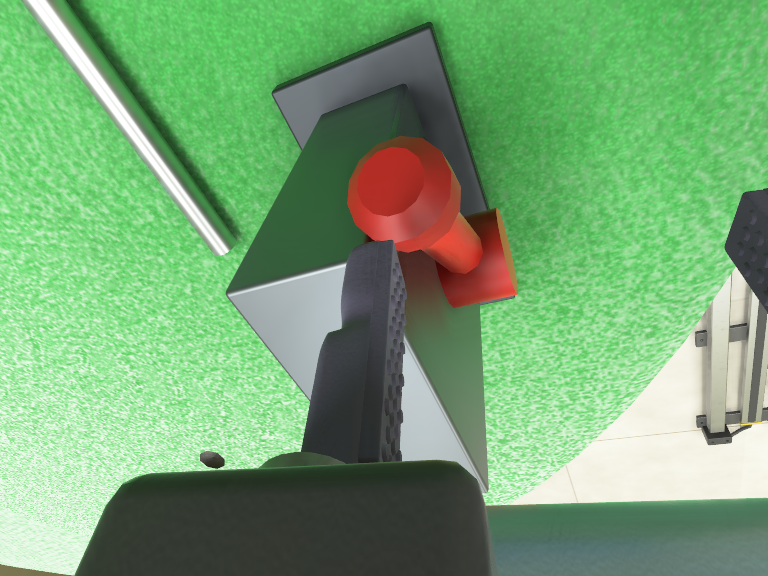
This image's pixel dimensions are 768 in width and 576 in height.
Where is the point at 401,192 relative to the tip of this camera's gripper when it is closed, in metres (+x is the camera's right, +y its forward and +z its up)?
(0.000, 0.013, 0.020)

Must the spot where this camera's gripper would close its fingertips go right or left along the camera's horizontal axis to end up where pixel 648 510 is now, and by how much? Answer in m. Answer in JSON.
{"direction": "right", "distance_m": 0.023}

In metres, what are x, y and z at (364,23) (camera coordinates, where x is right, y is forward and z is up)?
(-0.010, 0.238, 0.130)

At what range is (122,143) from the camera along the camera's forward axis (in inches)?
11.72

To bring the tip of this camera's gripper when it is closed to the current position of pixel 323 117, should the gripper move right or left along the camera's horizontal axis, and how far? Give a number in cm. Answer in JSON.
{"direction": "left", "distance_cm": 3.6}

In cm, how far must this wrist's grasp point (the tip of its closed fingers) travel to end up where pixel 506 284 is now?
10.7

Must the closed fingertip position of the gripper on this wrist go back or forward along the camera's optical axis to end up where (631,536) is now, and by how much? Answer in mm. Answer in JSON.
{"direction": "back", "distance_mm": 70}

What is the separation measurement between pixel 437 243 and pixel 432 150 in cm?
3.8

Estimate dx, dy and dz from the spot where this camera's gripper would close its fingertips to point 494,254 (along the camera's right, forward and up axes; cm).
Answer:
(4.3, 9.0, 0.8)

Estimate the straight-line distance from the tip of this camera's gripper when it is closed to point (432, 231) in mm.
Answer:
23

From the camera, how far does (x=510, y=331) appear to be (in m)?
0.365

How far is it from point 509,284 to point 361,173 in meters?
0.103

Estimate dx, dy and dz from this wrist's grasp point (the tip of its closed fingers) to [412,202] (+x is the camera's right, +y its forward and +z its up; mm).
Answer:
(3, 11, 17)

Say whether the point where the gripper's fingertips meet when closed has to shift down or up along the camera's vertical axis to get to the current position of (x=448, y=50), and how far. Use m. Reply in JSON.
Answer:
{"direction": "up", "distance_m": 0.112}

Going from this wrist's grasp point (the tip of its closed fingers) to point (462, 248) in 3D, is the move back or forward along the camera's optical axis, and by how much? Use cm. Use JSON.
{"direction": "forward", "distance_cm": 6.4}

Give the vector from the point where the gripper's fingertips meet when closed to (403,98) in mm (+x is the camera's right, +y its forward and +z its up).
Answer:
(5, 113, 84)

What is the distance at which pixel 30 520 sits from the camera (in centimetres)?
74.9

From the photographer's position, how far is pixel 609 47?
233 millimetres

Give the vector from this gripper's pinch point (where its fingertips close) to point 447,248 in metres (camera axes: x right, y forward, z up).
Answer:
(0.018, 0.055, 0.008)
